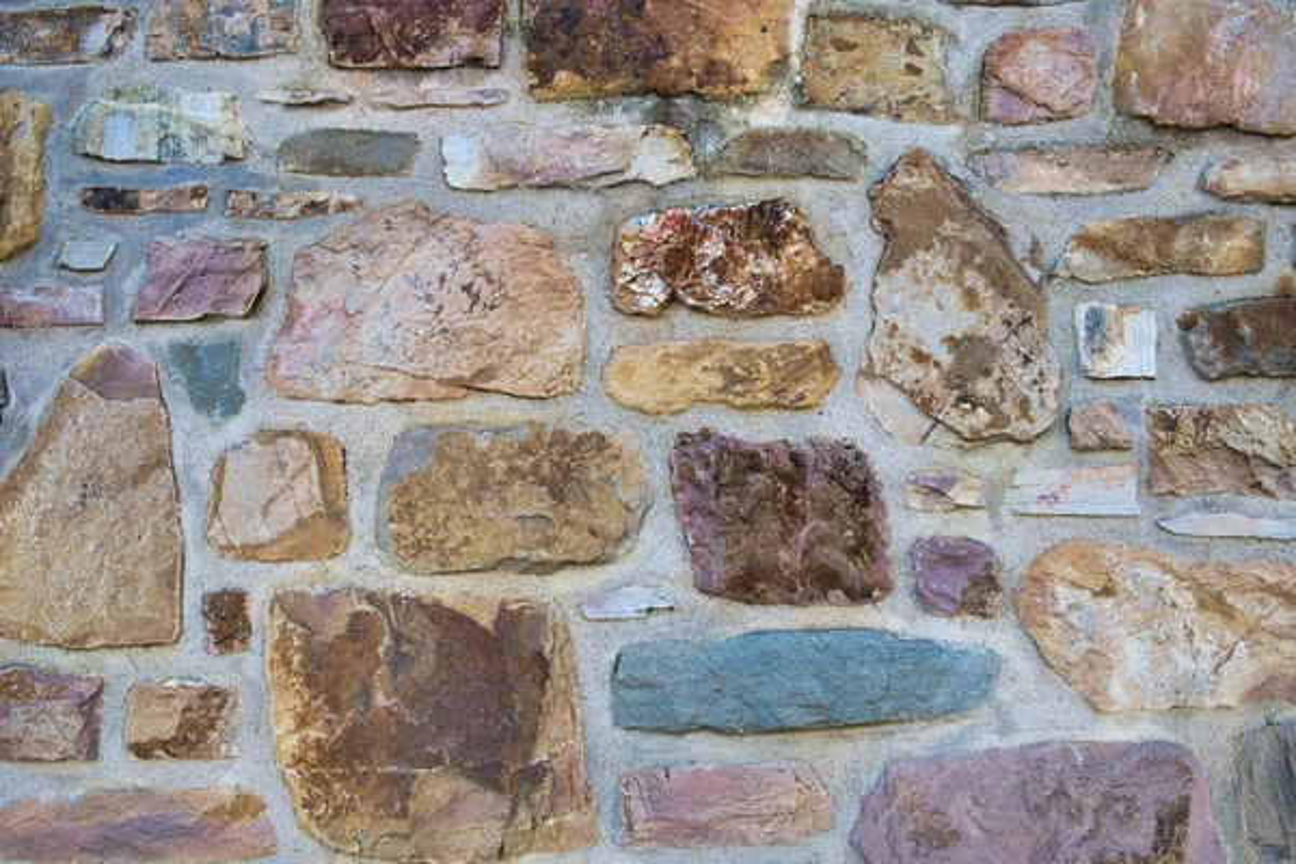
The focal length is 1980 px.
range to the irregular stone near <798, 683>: 2.16 meters.
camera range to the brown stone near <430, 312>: 2.16 meters.
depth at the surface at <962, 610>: 2.18 meters.
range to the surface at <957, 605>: 2.18 meters.
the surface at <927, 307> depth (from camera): 2.18 meters.
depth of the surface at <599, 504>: 2.15 meters.
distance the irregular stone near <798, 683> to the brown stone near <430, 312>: 0.57 meters.
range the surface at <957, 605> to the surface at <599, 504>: 0.41 meters.
